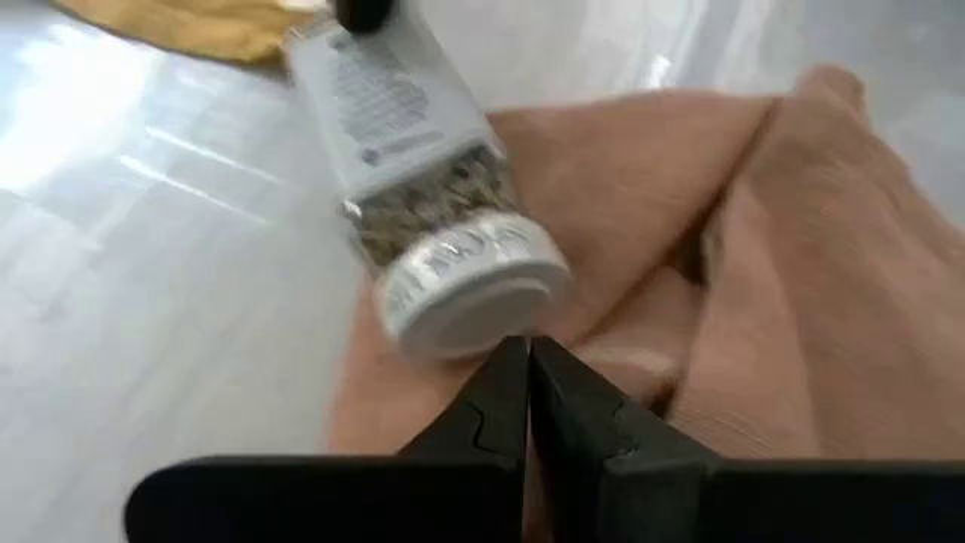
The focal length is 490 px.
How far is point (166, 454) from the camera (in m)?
0.139
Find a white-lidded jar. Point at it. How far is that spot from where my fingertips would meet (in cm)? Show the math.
Where the fingertips would meet: pixel (531, 361), depth ~ 11.0 cm
White-lidded jar: pixel (463, 258), depth ~ 10.0 cm
Ahead = object depth - fingertip depth = 10.0 - 11.0 = -1.0 cm
Right of the fingertips ~ -1.5 cm
Down from the fingertips ~ -2.3 cm
Straight-line distance = sqrt(ahead**2 + right**2 + down**2) = sqrt((-1.0)**2 + (-1.5)**2 + (-2.3)**2) = 2.9 cm
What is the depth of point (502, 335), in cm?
11.8
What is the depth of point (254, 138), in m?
0.183
